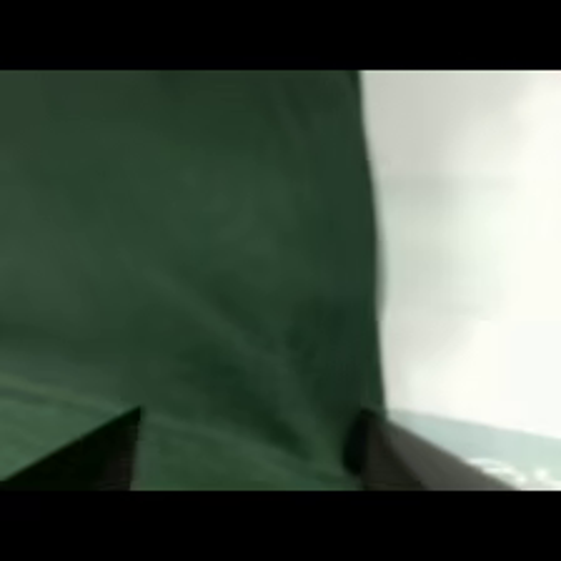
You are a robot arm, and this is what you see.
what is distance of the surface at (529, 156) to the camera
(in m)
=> 0.138 metres.
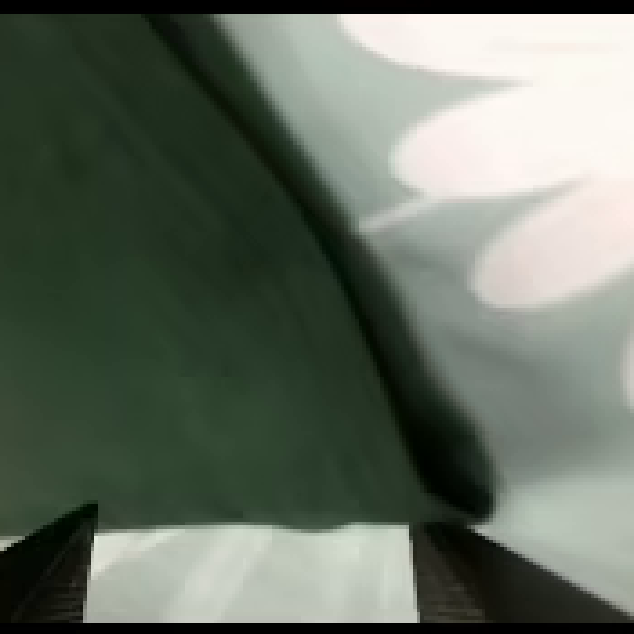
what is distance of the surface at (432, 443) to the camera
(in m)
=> 0.178 metres.
